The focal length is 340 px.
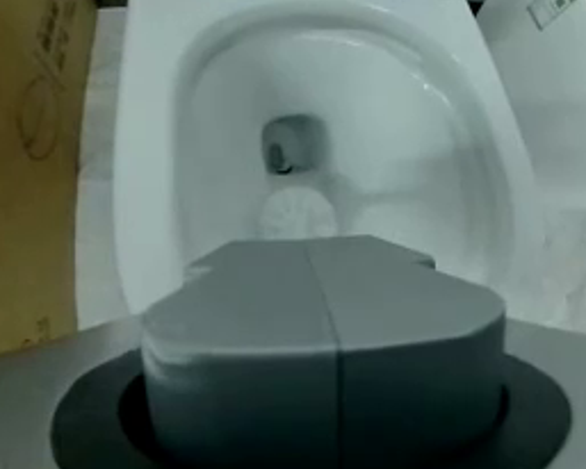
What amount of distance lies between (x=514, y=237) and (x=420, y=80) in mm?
192

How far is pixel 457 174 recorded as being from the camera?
334 millimetres

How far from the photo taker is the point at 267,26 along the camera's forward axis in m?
0.278

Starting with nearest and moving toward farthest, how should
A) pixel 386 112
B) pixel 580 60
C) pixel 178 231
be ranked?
pixel 178 231, pixel 386 112, pixel 580 60

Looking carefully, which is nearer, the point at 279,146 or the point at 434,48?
the point at 434,48

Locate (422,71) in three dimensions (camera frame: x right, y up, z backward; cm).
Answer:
(14.2, 17.0, -32.5)

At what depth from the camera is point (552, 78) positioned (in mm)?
498

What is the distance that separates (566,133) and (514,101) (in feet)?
0.444

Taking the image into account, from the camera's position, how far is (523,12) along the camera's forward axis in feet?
1.582

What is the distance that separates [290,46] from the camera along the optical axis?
1.045 ft

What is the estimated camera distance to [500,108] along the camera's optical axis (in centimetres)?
28.7

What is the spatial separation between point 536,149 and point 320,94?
544 mm

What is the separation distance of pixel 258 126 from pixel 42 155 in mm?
309

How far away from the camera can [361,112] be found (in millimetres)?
394

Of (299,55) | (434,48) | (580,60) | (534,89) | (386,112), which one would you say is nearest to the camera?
(434,48)

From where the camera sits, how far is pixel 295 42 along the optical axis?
314 millimetres

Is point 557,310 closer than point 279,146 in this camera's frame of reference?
No

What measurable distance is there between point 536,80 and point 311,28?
528 mm

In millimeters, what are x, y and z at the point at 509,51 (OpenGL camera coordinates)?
(452, 351, -558)

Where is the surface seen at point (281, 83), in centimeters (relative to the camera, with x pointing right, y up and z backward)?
(-1.4, 17.2, -36.6)

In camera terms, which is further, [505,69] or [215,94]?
[505,69]

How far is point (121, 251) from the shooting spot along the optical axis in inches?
8.01

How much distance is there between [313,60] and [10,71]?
0.362m
